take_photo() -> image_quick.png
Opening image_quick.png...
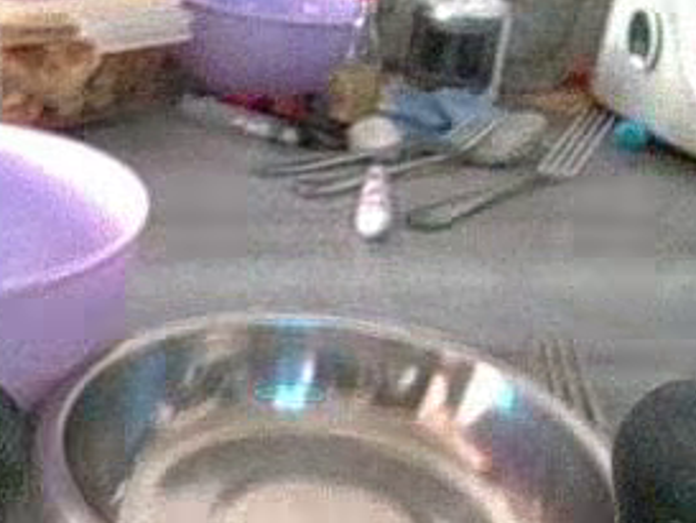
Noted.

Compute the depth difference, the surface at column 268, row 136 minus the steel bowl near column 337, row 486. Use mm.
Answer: 301
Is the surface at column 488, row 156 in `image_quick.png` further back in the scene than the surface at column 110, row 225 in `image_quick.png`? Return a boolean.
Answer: True
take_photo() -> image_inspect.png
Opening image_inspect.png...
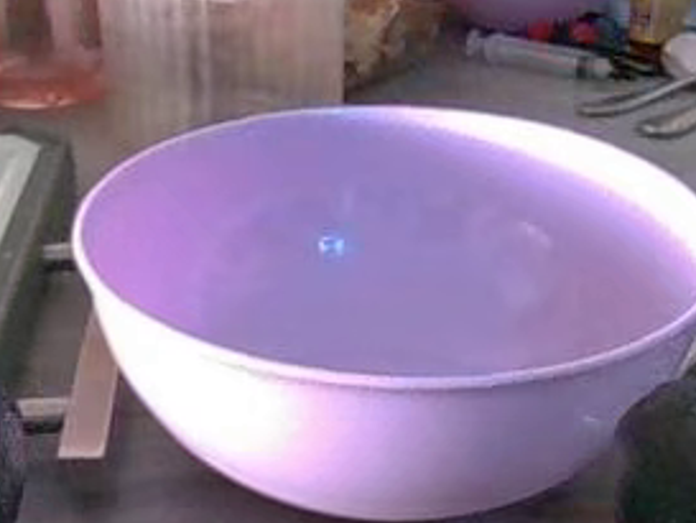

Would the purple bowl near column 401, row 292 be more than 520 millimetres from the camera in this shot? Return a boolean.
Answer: False
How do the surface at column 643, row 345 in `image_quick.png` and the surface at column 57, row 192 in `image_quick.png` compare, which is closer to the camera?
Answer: surface at column 57, row 192 in `image_quick.png`
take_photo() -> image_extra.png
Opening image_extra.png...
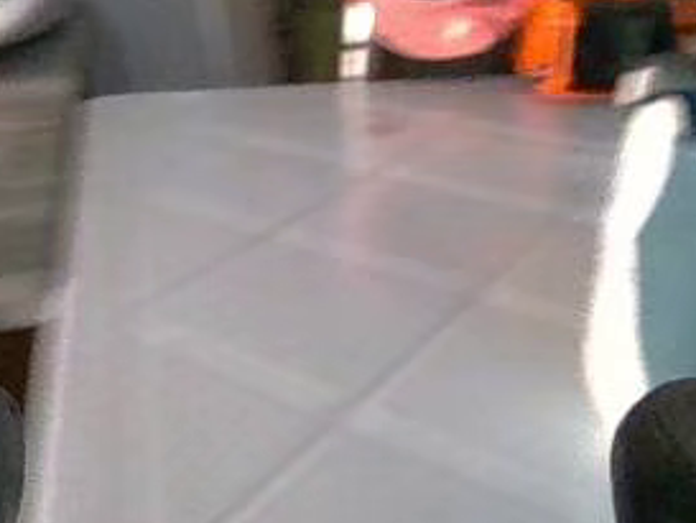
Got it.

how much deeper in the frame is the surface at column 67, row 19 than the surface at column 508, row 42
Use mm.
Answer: 161
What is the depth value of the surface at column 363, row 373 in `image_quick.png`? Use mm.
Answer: 285
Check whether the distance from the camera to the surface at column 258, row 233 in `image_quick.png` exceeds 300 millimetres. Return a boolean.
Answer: True
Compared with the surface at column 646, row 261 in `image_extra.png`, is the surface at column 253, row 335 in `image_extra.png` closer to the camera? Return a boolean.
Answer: False
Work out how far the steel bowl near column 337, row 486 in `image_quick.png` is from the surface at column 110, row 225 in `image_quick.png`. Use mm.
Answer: 92
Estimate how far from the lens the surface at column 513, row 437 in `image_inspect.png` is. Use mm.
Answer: 184
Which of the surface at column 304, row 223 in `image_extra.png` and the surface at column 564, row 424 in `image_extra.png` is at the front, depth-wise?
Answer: surface at column 564, row 424 in `image_extra.png`
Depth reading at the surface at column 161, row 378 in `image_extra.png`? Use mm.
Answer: 336
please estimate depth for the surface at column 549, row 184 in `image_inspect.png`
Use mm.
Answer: 269
